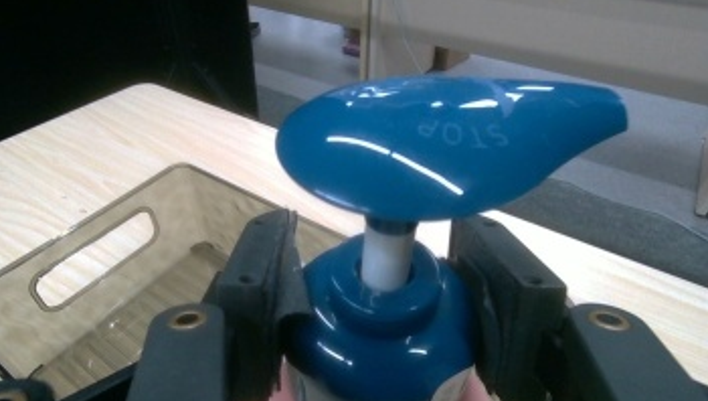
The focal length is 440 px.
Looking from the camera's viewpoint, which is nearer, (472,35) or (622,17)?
(622,17)

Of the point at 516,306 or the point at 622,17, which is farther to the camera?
the point at 622,17

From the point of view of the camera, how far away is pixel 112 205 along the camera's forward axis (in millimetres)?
262

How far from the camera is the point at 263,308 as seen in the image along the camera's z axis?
7.1 cm

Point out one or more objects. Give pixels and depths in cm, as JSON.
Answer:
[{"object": "bin", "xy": [53, 327], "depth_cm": 25.2}]

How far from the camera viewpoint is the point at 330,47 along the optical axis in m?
2.17

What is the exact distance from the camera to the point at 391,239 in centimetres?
7.4

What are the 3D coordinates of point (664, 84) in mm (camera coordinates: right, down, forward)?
(832, -312, 1234)

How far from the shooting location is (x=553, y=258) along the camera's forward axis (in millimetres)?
345

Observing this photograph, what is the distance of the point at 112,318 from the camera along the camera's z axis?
0.928 feet

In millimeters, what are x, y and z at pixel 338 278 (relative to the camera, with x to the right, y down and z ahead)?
(-3, 14, 80)

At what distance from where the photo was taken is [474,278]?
0.09 metres

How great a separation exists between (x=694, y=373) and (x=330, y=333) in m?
0.30

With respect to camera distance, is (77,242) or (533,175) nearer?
(533,175)

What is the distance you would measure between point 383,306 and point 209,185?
0.24 metres

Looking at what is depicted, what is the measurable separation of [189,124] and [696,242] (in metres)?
1.43

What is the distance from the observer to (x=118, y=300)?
0.944 ft
